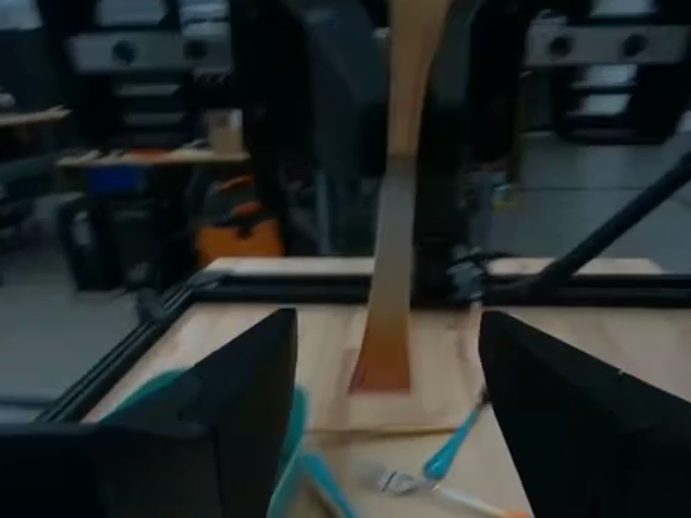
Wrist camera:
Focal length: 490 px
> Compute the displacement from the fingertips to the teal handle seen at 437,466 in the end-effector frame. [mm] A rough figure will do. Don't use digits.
Sixty millimetres to the right; two hundred fifty-one millimetres down; two hundred twenty-four millimetres forward
